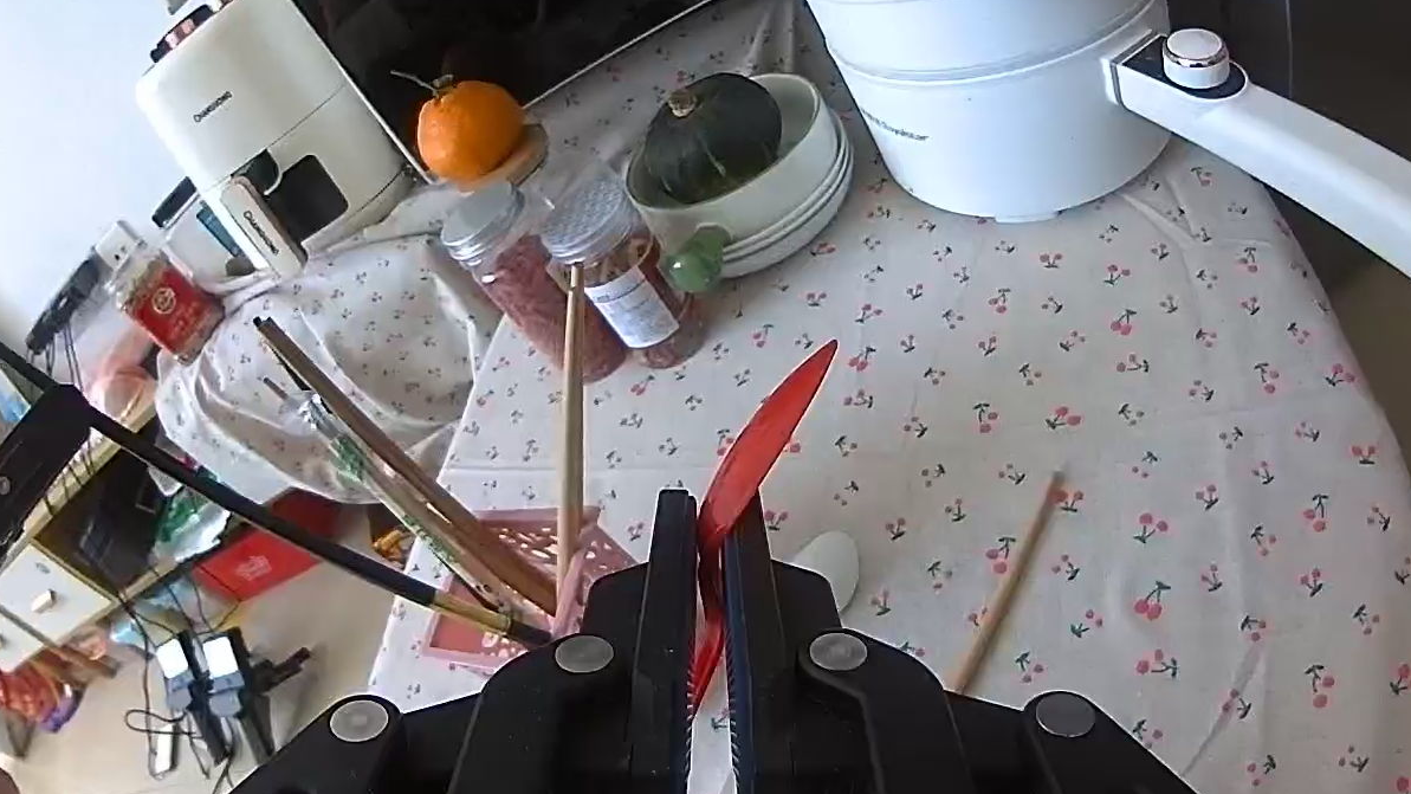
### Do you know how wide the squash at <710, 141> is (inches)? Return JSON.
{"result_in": 3.9}

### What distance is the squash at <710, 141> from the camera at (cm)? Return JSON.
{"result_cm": 46.5}

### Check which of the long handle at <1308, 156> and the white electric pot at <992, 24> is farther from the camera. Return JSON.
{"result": "white electric pot"}

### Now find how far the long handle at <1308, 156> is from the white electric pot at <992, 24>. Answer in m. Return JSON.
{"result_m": 0.164}

